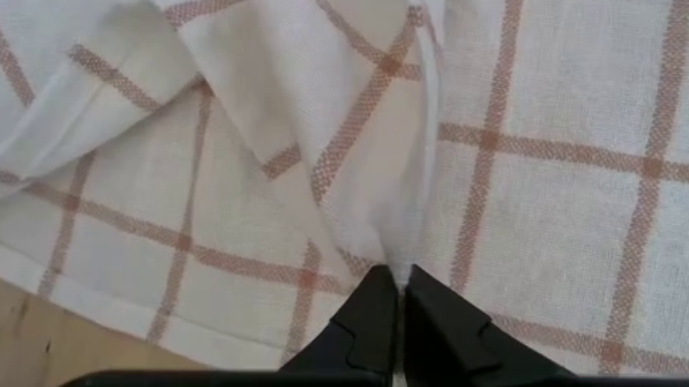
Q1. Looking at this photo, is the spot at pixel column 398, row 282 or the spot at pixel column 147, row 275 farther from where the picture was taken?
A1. the spot at pixel column 147, row 275

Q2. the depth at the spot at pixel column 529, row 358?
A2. 6.1 centimeters

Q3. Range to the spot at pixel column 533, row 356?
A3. 6.1 centimeters

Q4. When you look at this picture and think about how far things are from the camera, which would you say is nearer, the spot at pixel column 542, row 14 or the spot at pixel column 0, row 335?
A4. the spot at pixel column 542, row 14

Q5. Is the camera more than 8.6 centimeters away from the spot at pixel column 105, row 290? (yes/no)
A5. yes

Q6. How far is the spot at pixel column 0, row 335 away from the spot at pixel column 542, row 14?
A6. 26.1 centimeters

